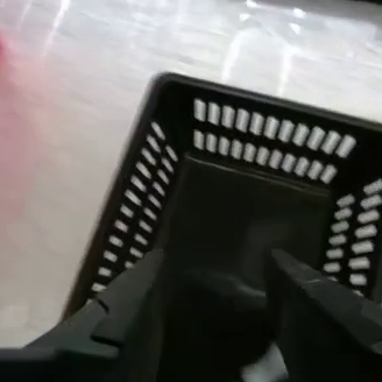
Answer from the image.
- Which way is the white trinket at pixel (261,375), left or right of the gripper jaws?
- Right
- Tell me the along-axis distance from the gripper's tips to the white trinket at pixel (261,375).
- 4.4 centimetres
